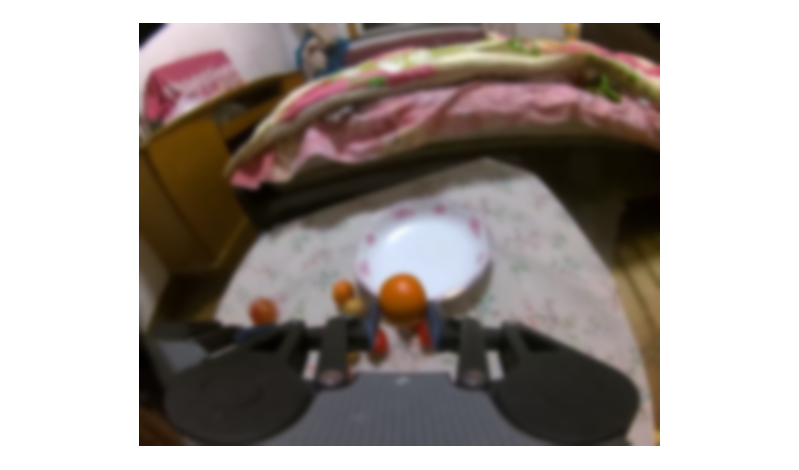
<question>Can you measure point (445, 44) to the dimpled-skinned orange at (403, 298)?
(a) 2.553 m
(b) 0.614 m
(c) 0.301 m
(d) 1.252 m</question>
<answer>a</answer>
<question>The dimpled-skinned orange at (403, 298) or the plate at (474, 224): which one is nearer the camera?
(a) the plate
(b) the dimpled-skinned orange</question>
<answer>b</answer>
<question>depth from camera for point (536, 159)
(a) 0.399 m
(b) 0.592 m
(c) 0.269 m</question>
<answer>a</answer>
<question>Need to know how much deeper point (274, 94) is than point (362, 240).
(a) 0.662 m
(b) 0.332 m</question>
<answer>a</answer>
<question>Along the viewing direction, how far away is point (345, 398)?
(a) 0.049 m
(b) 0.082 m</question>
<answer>a</answer>
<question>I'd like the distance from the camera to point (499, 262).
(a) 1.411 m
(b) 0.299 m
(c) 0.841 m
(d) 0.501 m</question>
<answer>b</answer>
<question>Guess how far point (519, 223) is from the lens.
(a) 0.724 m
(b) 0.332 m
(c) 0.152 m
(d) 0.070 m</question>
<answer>b</answer>
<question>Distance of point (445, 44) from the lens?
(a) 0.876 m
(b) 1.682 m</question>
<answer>b</answer>
